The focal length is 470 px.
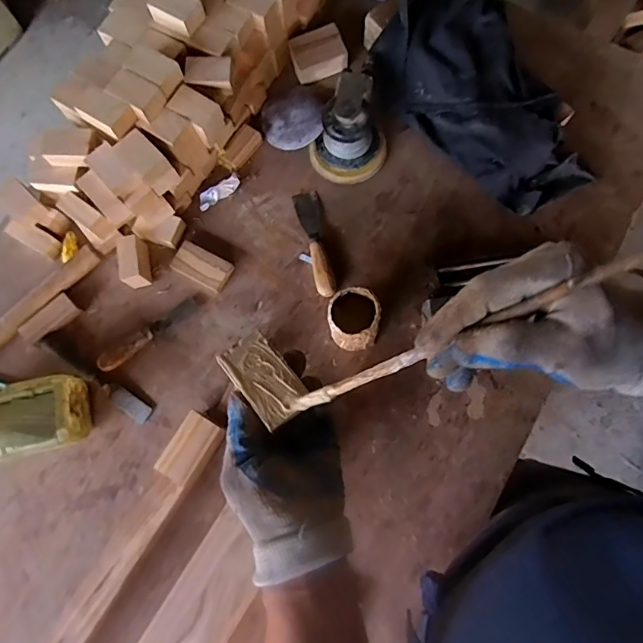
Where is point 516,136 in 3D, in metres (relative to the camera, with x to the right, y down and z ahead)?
(0.268, -0.254, 0.646)

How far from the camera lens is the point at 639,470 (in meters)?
1.253

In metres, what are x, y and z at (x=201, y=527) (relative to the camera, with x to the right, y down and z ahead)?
(-0.151, 0.261, 0.595)

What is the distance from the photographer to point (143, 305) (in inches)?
26.85

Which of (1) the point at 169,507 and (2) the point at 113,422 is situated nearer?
(1) the point at 169,507

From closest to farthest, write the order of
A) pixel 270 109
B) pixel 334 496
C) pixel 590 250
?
pixel 334 496, pixel 590 250, pixel 270 109

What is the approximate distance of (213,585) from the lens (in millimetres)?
522

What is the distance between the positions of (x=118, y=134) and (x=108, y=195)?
81 millimetres

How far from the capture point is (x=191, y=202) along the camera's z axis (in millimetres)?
708

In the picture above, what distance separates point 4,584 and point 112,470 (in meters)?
0.188

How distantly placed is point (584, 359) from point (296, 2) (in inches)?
27.34

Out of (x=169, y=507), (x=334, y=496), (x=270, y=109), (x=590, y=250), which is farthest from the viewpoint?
(x=270, y=109)

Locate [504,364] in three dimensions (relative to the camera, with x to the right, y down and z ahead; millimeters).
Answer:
(109, 26, 282)

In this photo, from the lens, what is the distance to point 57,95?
63.4 cm

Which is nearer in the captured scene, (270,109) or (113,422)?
(113,422)

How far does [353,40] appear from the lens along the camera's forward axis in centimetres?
78.3

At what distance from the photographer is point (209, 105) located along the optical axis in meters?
0.626

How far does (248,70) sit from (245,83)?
1.9 centimetres

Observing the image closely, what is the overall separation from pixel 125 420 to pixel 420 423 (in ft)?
1.322

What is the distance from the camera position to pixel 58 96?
63.2cm

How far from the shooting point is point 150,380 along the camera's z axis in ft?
2.154

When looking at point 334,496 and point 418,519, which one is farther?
point 418,519

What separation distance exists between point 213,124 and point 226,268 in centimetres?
19.6
